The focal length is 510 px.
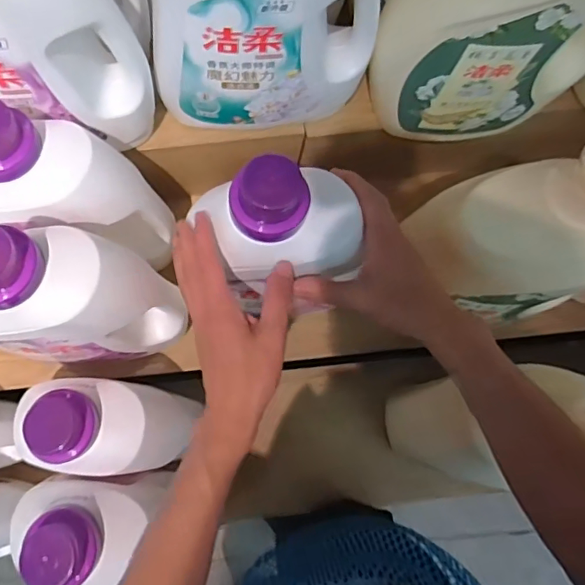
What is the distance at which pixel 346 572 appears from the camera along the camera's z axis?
50.8cm

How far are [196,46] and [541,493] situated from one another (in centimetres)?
46.1

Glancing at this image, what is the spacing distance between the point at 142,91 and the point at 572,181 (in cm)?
39.5

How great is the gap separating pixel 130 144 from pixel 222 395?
1.050ft

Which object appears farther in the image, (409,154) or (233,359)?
(409,154)

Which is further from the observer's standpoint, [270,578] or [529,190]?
[270,578]

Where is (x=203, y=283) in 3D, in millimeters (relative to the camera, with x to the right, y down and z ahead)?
(-81, -11, 437)

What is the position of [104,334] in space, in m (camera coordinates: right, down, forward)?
(-0.189, 0.039, 0.493)

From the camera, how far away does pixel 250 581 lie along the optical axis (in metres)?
0.561

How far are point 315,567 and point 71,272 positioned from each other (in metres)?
0.352

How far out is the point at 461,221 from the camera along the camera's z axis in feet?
1.625

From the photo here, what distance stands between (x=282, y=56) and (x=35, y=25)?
222 mm

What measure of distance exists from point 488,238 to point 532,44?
174 mm

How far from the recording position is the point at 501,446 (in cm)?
44.7

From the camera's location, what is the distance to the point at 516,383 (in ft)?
1.424

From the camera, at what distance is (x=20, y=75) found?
16.07 inches

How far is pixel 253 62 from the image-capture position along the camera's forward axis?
18.53 inches

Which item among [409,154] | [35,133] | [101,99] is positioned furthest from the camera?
[409,154]

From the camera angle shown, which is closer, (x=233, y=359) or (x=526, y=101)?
(x=233, y=359)

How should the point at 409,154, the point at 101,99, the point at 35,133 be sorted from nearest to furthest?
the point at 35,133 < the point at 101,99 < the point at 409,154

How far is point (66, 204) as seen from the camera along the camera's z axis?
17.78 inches

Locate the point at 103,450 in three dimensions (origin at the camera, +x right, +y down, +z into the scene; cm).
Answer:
(-19.4, 15.5, 51.4)

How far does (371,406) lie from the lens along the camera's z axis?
83.5 cm
